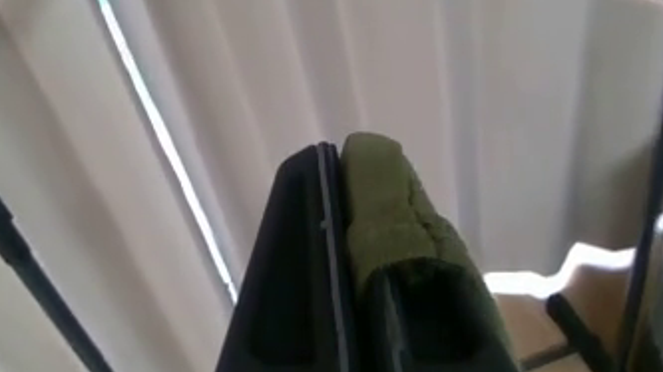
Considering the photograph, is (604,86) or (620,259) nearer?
(604,86)

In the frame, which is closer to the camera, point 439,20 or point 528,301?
point 439,20

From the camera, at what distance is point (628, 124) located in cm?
108.9

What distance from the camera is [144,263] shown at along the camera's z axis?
978 millimetres

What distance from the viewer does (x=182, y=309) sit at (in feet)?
3.49

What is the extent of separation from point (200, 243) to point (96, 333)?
23.5 cm

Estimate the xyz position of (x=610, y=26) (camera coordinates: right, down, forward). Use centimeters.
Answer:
(39.4, -22.7, 95.3)

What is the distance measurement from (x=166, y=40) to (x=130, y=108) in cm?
10.1

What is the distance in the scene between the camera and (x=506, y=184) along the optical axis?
3.623 feet

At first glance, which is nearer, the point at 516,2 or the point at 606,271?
the point at 516,2

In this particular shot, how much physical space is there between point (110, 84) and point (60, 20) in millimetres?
96

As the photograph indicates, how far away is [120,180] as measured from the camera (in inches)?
34.08

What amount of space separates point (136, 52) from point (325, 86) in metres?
0.25

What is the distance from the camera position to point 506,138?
1036 mm

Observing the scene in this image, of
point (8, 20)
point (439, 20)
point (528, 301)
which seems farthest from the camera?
point (528, 301)

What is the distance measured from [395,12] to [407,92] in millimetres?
124

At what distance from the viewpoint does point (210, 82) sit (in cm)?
81.9

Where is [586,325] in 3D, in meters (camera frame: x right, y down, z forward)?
(0.476, 0.263, 1.246)

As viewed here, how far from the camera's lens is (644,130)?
3.653ft

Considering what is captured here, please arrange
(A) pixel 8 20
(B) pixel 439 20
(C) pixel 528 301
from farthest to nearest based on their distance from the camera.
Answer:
1. (C) pixel 528 301
2. (B) pixel 439 20
3. (A) pixel 8 20

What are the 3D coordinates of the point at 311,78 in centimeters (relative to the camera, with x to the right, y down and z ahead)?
(-2.9, -14.1, 85.4)

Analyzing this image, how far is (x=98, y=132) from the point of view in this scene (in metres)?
0.81

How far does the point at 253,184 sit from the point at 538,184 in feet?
1.64
